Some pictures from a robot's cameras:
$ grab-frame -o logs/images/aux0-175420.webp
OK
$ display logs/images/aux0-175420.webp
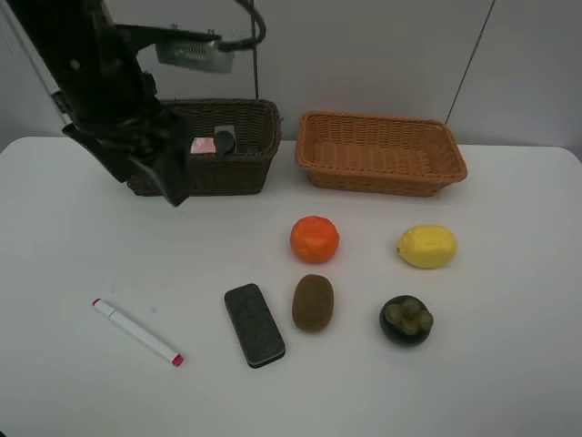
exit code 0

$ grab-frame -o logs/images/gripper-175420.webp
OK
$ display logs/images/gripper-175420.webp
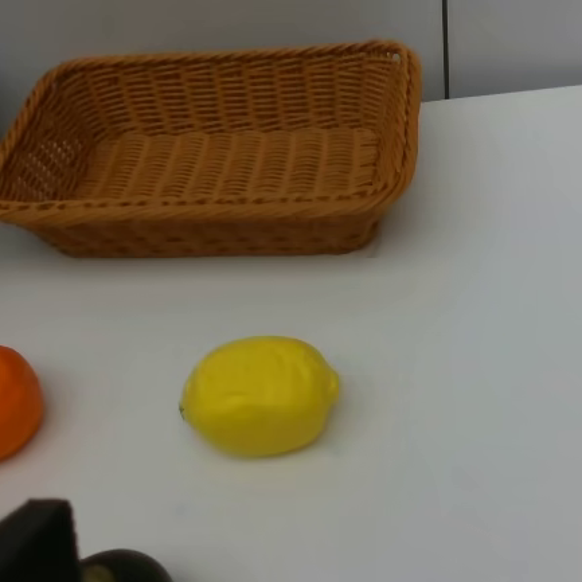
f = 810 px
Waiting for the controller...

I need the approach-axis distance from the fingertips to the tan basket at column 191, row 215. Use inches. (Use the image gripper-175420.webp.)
The tan basket at column 191, row 215: 15.3 in.
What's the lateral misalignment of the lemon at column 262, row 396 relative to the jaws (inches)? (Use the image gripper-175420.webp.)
About 1.6 in to the left.
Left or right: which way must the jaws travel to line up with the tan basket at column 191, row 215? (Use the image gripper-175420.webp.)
Looks like left.
